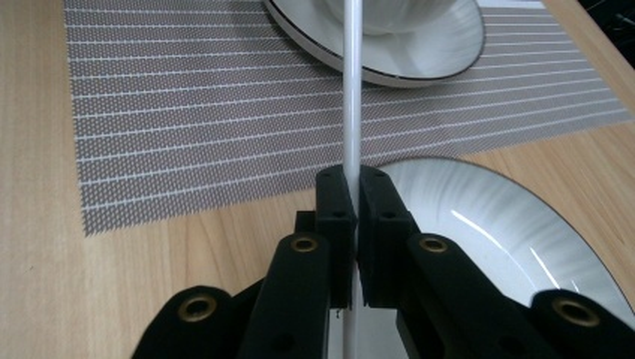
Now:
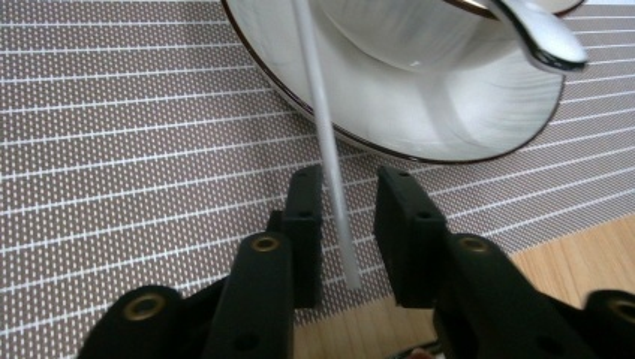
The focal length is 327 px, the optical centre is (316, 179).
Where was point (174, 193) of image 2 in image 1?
[234, 107]
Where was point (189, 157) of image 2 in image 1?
[241, 87]
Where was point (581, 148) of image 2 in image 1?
[511, 95]
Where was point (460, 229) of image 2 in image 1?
[426, 138]
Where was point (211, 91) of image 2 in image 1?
[252, 51]
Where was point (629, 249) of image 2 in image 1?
[551, 158]
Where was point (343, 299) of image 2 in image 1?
hidden
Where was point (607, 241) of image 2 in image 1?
[534, 153]
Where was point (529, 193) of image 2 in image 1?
[474, 120]
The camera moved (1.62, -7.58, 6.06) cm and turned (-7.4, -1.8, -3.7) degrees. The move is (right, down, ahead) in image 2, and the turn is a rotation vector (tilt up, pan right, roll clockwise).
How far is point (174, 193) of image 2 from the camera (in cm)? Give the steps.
Same point in image 1: (234, 107)
Lens distortion: small
Corrected for the turn = (234, 107) rotated by (7.4, 1.8, 3.7) degrees = (248, 57)
Parallax in y = 57 - 193 = -136 px
Pixels from centre = 57 - 179 = -122 px
Depth = (focal length * move down - pixels from centre * move ahead) / parallax = (327 * (-7.58) - (-122) * 6.06) / (-136) = (-2478.66 - (-739.32)) / (-136) = -1739.34 / (-136) = 12.8 cm
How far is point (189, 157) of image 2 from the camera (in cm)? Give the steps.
Same point in image 1: (241, 87)
Lens distortion: small
Corrected for the turn = (241, 87) rotated by (7.4, 1.8, 3.7) degrees = (256, 36)
Parallax in y = 36 - 157 = -121 px
Pixels from centre = 36 - 179 = -143 px
Depth = (focal length * move down - pixels from centre * move ahead) / parallax = (327 * (-7.58) - (-143) * 6.06) / (-121) = (-2478.66 - (-866.58)) / (-121) = -1612.08 / (-121) = 13.3 cm
